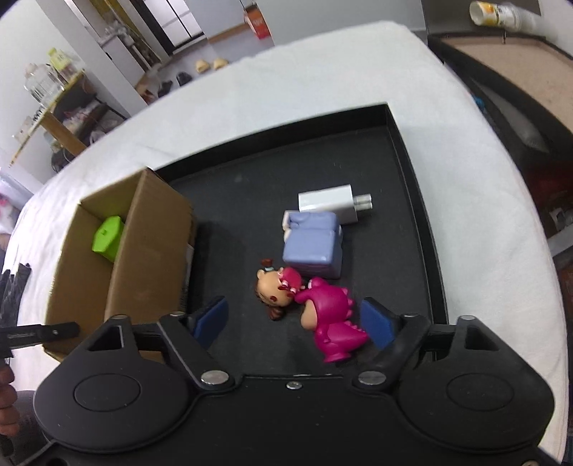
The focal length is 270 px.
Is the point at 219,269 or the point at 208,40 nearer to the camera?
the point at 219,269

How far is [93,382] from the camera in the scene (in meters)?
0.044

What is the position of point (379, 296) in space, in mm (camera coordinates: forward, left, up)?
(199, -67, -46)

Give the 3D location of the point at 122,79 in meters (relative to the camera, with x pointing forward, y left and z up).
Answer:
(1.355, 1.222, 1.128)

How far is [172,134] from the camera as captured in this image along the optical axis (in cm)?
44.4

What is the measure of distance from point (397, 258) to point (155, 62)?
11.359 feet

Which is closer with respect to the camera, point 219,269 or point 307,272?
point 307,272

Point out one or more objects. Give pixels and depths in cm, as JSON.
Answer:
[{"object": "pale blue block toy", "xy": [315, 244], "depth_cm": 19.1}, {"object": "white charger", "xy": [331, 206], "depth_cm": 21.0}, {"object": "pink dinosaur-suit doll", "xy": [330, 318], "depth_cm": 17.9}, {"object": "black tray", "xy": [394, 185], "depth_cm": 23.5}]

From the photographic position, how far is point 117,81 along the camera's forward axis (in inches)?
51.56

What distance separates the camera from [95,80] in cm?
112.2

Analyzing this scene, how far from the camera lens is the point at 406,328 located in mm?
81

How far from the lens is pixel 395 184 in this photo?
0.770 feet

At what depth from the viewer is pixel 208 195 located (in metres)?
0.312

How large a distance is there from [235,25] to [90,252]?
102.88 inches

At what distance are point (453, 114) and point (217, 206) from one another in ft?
0.991

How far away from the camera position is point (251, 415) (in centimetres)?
4.5

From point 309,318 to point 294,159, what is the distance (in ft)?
0.591
